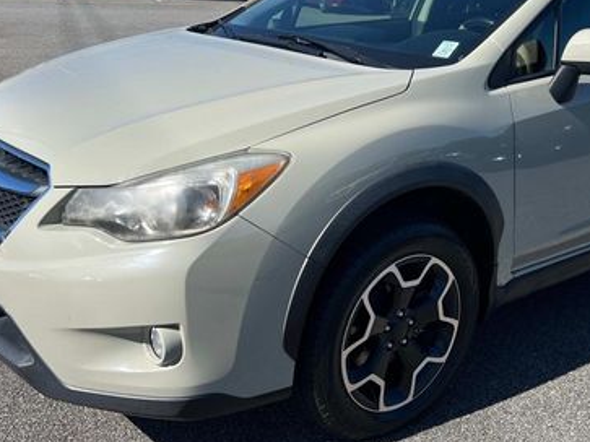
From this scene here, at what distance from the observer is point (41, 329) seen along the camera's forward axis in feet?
8.22

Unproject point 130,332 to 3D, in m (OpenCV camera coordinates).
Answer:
(-0.46, 0.31, 2.44)

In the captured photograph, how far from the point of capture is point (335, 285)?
2.60 meters

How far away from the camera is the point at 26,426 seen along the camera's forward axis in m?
3.00

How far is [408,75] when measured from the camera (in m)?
2.81

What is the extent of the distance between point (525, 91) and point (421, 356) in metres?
1.04

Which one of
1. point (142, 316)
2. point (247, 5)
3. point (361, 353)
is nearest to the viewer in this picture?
point (142, 316)

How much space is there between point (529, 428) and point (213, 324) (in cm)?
129

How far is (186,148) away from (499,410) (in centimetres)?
156

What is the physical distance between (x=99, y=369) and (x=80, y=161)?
0.60 m

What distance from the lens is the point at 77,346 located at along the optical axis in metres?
2.49

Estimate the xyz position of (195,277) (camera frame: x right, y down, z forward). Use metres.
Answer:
(-0.27, 0.15, 2.35)

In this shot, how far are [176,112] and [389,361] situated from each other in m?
1.10

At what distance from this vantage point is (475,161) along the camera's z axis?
2.83 m

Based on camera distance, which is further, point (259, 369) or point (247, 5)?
point (247, 5)

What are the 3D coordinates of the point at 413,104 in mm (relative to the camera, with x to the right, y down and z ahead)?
(394, -386, 2735)

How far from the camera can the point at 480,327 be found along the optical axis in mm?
3415

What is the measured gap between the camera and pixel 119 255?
2.38m

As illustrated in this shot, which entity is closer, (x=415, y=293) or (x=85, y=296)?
(x=85, y=296)

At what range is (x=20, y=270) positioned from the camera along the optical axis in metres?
2.50

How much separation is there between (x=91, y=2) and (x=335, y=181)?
2308 centimetres

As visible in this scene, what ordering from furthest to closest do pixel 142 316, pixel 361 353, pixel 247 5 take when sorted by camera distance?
pixel 247 5 → pixel 361 353 → pixel 142 316

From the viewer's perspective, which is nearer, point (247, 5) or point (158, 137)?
point (158, 137)
